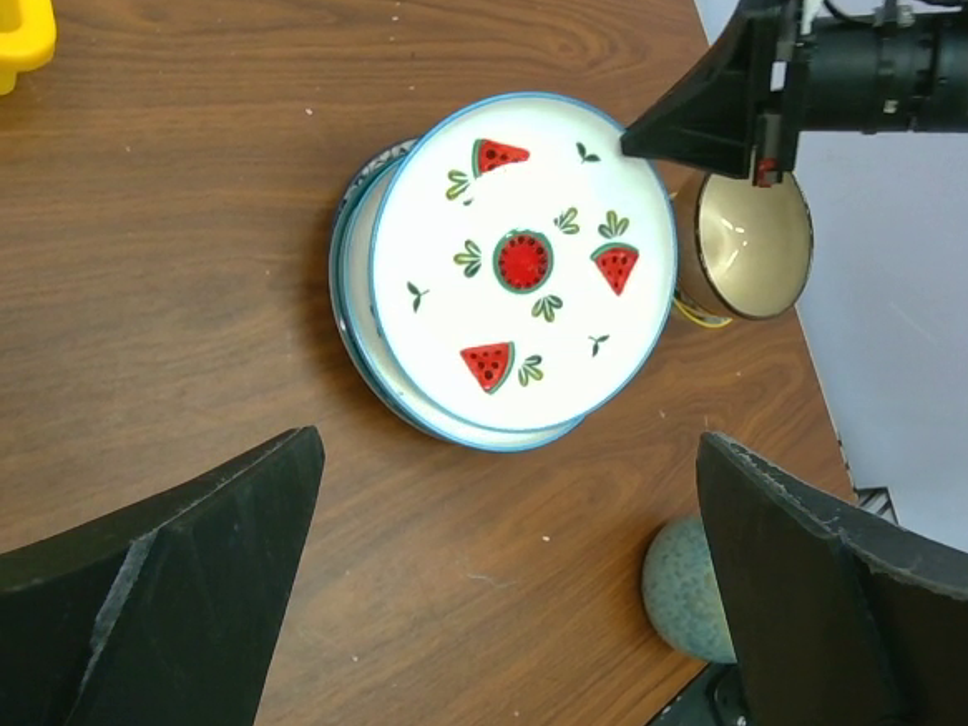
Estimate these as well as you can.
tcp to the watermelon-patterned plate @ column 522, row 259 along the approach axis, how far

228 mm

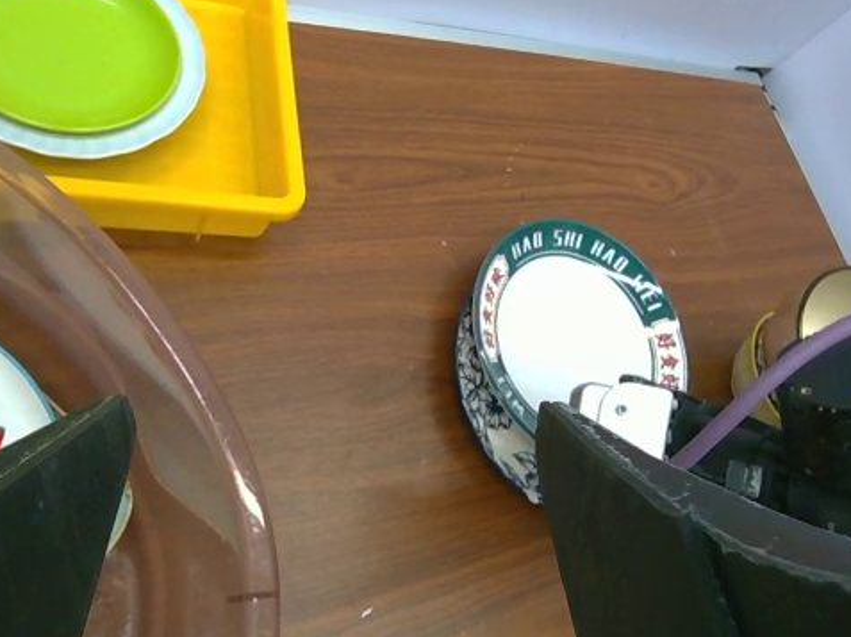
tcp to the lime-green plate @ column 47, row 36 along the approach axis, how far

362 mm

